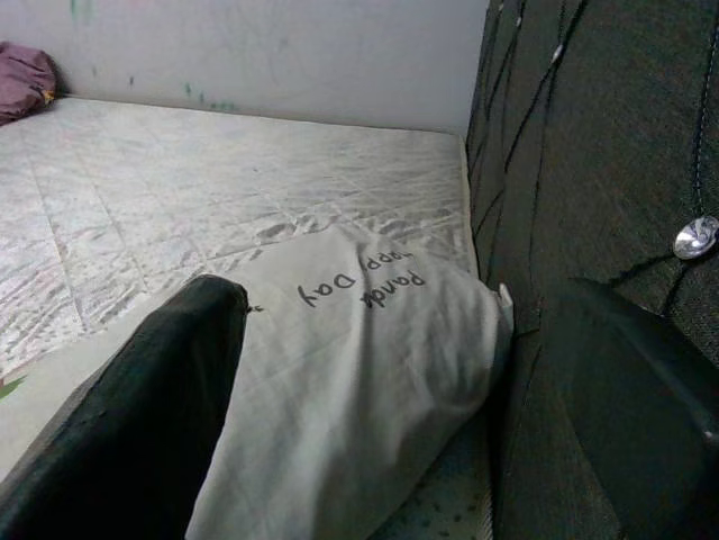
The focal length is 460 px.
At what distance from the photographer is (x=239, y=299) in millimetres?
97

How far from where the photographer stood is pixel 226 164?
3.493 ft

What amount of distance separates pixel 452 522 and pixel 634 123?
356 mm

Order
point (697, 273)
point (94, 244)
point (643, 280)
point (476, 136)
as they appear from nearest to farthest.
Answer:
point (697, 273), point (643, 280), point (94, 244), point (476, 136)

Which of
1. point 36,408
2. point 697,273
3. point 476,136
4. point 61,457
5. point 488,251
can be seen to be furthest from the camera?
point 476,136

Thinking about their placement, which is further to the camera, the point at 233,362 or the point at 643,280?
the point at 643,280

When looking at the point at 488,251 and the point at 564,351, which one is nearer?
the point at 564,351

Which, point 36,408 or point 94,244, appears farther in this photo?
point 94,244

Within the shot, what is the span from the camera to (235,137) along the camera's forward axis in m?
1.203

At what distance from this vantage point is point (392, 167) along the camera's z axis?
42.25 inches

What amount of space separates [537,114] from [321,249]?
0.264 meters

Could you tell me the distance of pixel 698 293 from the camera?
0.571 ft

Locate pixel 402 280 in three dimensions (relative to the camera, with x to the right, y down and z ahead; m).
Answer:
(0.044, 0.016, 0.449)

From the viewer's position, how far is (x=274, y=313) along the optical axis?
393 millimetres

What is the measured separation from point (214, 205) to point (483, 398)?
2.159 feet

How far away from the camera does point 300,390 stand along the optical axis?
337 mm

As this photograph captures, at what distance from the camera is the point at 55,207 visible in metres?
0.879

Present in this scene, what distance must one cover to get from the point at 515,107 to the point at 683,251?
18.04 inches

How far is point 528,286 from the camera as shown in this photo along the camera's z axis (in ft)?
1.377

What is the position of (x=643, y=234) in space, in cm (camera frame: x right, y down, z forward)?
(13.8, -1.4, 22.2)

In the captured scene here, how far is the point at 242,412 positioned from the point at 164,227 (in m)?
0.601

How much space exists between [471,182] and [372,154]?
0.281m

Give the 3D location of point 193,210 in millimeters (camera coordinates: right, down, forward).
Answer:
(-314, -101, 881)
